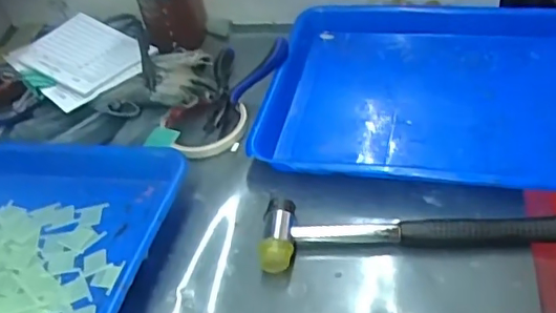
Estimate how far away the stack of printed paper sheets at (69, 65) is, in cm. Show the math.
Edges: (40, 91), (134, 37)
True size ≈ 11.6 cm
Apparent size = √((134 − 40)² + (91 − 37)²) = 108 px
Focal length ≈ 590 px
Depth = focal length × true size ÷ apparent size = 590 × 11.6 ÷ 108 = 63.4 cm
